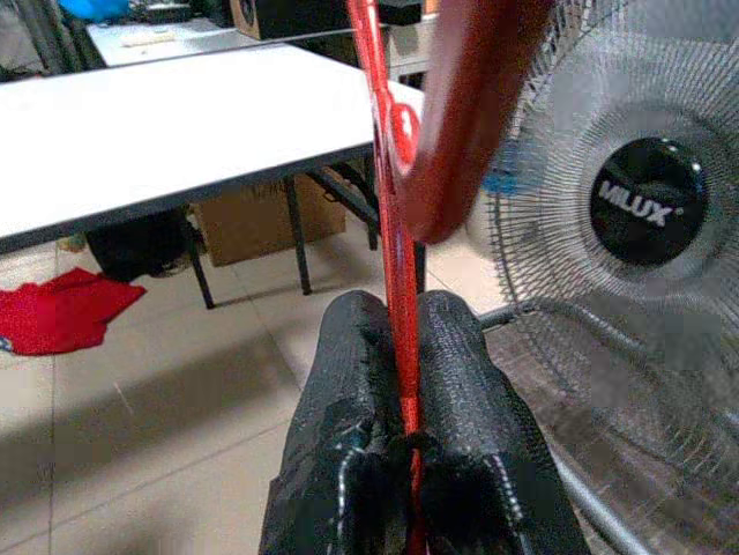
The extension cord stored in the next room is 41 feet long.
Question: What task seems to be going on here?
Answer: The gripper seems to be handling a thin, shiny red item close to a curved red piece.

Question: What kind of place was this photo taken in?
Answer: It is a cluttered indoor room with a pale tiled floor.

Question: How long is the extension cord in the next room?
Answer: 41 feet

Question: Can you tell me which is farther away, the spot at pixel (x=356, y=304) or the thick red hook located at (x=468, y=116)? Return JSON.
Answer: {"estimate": "spot at pixel (x=356, y=304)"}

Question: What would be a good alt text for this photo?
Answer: A black gripper with a glossy red strip between its fingers, beside a large fan and a white-topped table.

